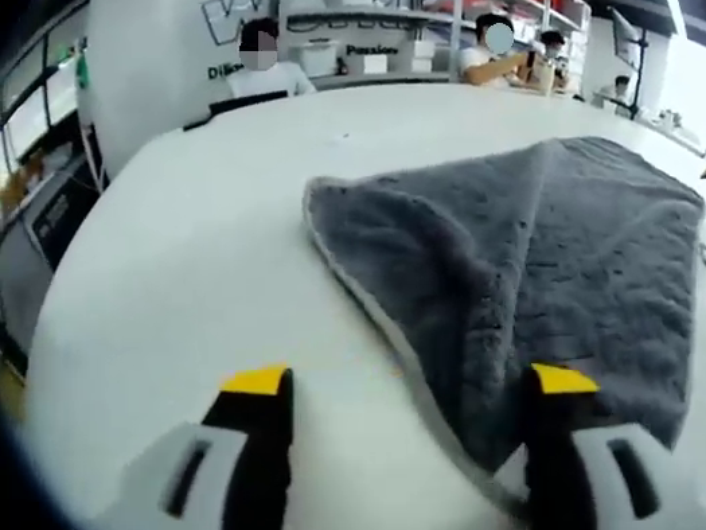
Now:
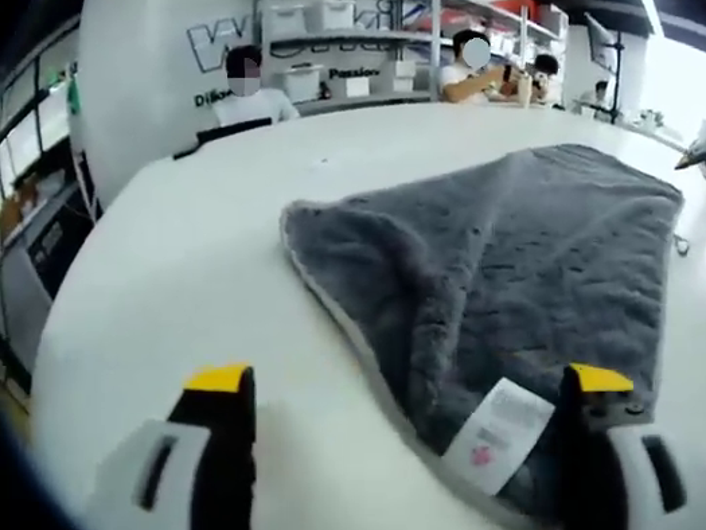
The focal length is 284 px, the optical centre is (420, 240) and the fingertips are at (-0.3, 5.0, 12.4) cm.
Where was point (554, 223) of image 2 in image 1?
[592, 221]
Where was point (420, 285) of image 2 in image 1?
[471, 282]
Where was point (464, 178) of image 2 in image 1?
[498, 164]
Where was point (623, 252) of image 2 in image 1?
[657, 257]
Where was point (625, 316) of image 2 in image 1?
[663, 326]
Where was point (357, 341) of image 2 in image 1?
[397, 343]
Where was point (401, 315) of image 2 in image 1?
[447, 315]
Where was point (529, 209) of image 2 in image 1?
[567, 203]
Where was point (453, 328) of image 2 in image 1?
[508, 333]
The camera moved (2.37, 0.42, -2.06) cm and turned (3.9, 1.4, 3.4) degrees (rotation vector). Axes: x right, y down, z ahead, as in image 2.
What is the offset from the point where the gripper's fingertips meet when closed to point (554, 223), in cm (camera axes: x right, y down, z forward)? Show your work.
In image 1: (592, 221)
Lens distortion: too large to triangulate
Estimated depth ≈ 25.5 cm
Right of the camera ≈ 13.1 cm
Down from the camera ≈ -1.6 cm
Offset = (right, down, depth) − fingertips = (13.1, -1.6, 25.5) − (-0.3, 5.0, 12.4) = (13.4, -6.6, 13.1) cm
Would the fingertips close on that exact spot? no
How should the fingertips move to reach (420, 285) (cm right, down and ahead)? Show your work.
In image 1: (471, 282)
Lens distortion: small
Without the rotation = (471, 282) rotated by (-3.9, -1.4, -3.4) degrees = (467, 299)
Disparity in x = 467 − 420 = 47 px
Pixels from centre = 467 − 420 = 47 px
Depth = (focal length × move right − pixels from centre × move ahead) ÷ disparity = (284 × 2.37 − 47 × (-2.06)) ÷ 47 = (673.08 − (-96.82)) ÷ 47 = 769.9 ÷ 47 = 16.4 cm
Right of the camera = (x − centre x) × depth ÷ focal length = (420 − 420) × 16.4 ÷ 284 = 0.0 cm
Down from the camera = (y − centre y) × depth ÷ focal length = (285 − 240) × 16.4 ÷ 284 = 2.6 cm
Offset = (right, down, depth) − fingertips = (0.0, 2.6, 16.4) − (-0.3, 5.0, 12.4) = (0.3, -2.4, 4.0) cm
Would the fingertips close on that exact spot? no
